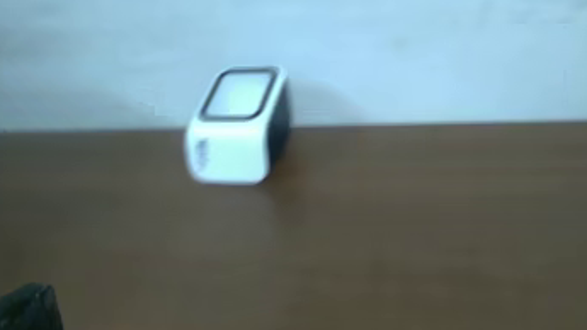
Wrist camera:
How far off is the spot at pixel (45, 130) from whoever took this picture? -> Maybe 829 millimeters.
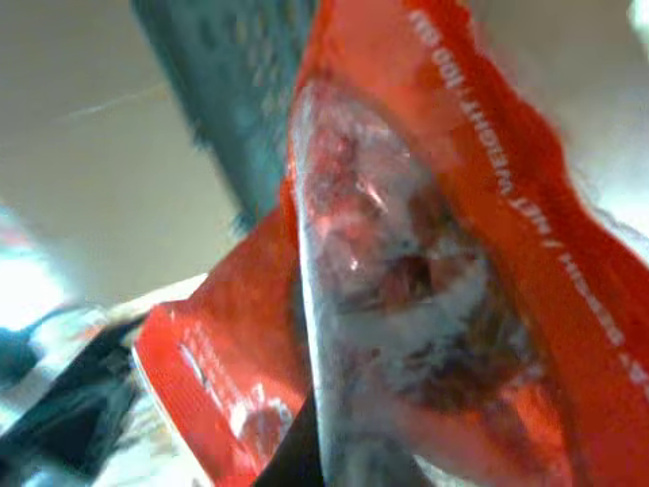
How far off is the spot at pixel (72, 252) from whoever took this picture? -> Maybe 937 millimeters.
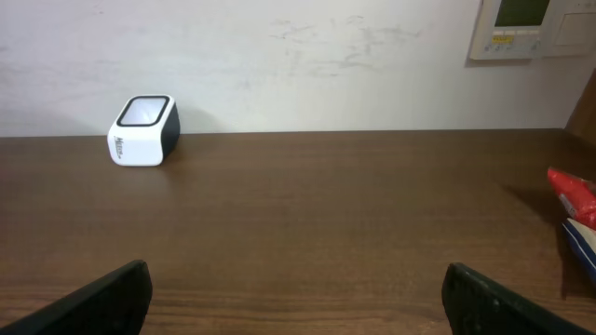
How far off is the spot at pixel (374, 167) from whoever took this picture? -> Maybe 503 millimeters.
